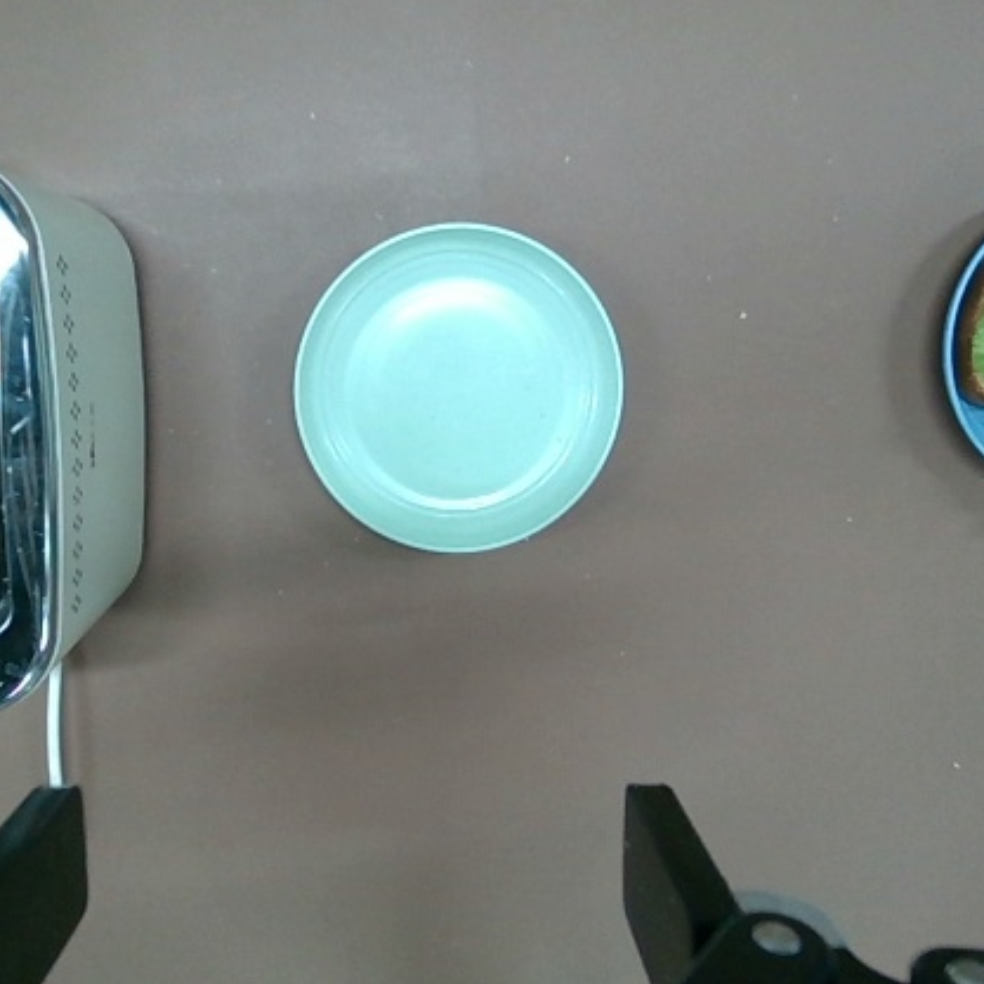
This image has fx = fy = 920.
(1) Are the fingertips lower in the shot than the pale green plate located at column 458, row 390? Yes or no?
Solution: yes
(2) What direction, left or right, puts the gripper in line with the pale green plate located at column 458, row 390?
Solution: right
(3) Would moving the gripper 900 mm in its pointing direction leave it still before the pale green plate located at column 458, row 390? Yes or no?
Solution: no
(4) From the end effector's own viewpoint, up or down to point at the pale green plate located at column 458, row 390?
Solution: up
